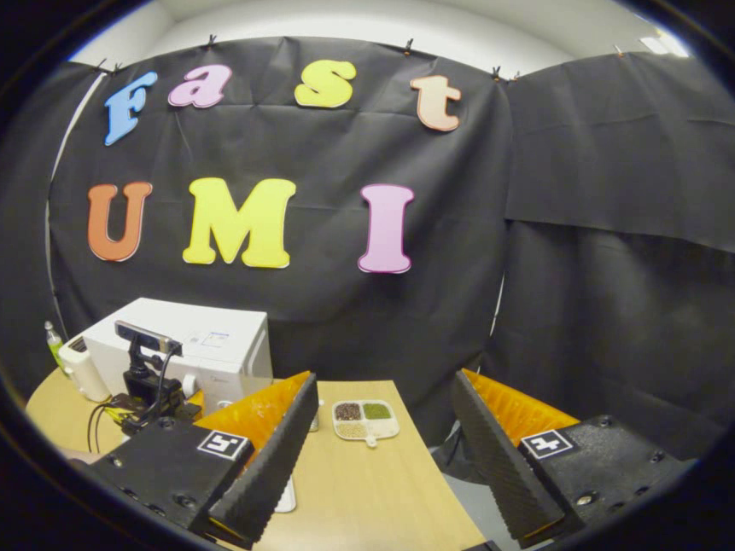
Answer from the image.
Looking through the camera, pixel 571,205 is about 0.590 meters away.
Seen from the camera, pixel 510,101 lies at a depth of 0.741 meters.
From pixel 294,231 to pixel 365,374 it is 0.619 meters.
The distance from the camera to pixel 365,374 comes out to 0.933 meters.
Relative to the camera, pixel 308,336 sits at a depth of 0.873 meters.
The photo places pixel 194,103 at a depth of 0.598 meters.
